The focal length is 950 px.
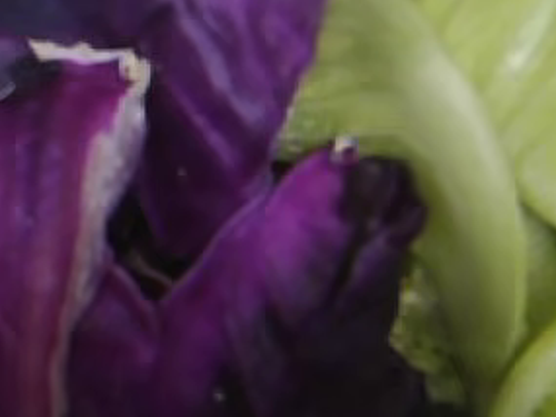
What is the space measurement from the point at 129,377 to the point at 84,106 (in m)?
0.038

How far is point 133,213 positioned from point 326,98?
0.103 ft

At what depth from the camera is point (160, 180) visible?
0.428ft

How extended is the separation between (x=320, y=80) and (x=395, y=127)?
0.040ft

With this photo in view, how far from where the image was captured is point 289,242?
13.3 centimetres

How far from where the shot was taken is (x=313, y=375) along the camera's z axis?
136 millimetres

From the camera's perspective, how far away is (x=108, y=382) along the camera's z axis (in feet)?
0.422

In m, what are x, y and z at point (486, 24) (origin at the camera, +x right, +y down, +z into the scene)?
(0.026, -0.024, 0.130)

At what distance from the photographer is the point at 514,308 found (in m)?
0.139

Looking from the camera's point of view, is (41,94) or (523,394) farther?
(523,394)

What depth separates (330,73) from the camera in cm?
13.6

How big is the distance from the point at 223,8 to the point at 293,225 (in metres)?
0.031

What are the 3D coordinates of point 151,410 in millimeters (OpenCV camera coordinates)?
(-18, 28, 131)

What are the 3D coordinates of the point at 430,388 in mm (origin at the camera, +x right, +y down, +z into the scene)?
(24, 29, 156)

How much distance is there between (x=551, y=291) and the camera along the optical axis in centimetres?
14.5

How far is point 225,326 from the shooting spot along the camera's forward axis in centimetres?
13.2

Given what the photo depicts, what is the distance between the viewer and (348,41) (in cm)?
13.4

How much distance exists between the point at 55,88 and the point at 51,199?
0.049ft
